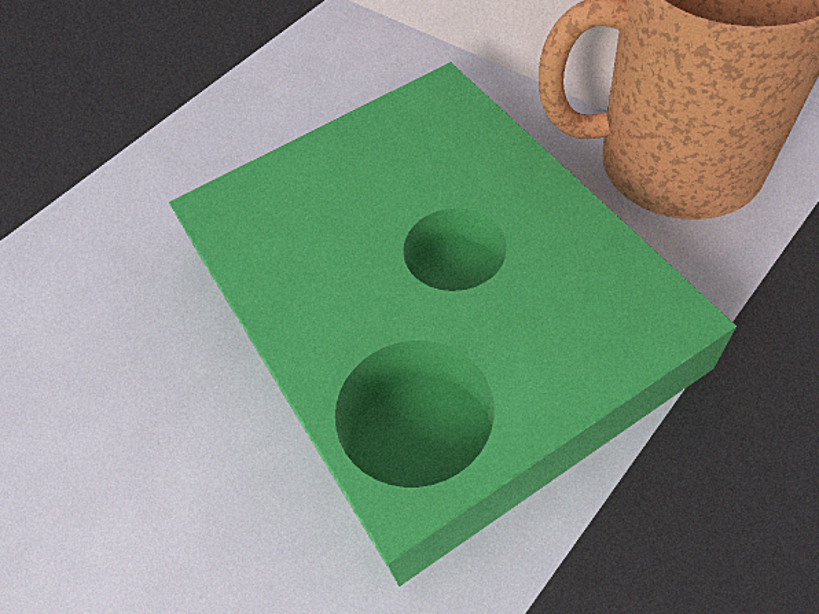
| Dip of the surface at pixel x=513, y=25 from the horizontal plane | 90 degrees |
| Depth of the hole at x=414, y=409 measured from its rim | 27 mm |
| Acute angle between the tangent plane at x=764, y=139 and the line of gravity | 2 degrees |
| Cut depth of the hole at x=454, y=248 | 19 mm |
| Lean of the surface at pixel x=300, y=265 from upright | 90 degrees |
